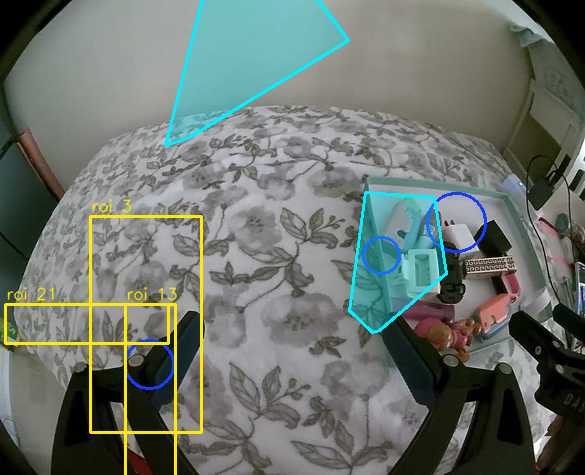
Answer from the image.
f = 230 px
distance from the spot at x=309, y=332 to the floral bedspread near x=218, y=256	137 mm
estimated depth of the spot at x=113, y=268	260 mm
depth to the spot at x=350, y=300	223 mm
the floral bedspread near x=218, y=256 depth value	260 mm
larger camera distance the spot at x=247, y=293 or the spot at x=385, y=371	the spot at x=247, y=293
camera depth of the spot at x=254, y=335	209 mm
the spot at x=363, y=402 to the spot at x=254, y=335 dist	126 mm
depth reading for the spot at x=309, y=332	209 mm
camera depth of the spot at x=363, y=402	167 mm
